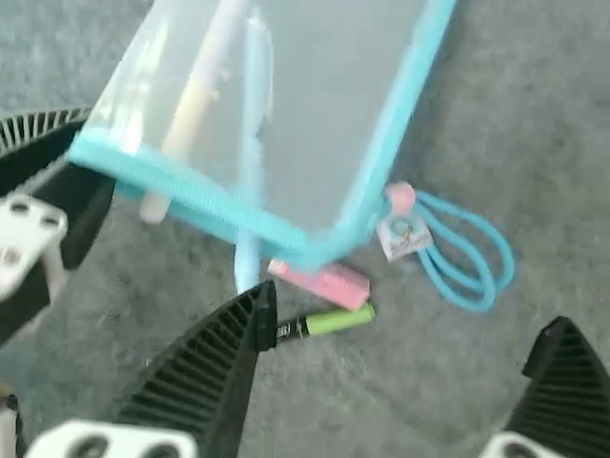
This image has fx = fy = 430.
**Can I get the width of the small tag? A rough figure will do.**
0.03 meters

**Estimate the real-world distance between the small tag at (399, 233) and the pink eraser at (319, 281). A rough figure will do.**
0.05 meters

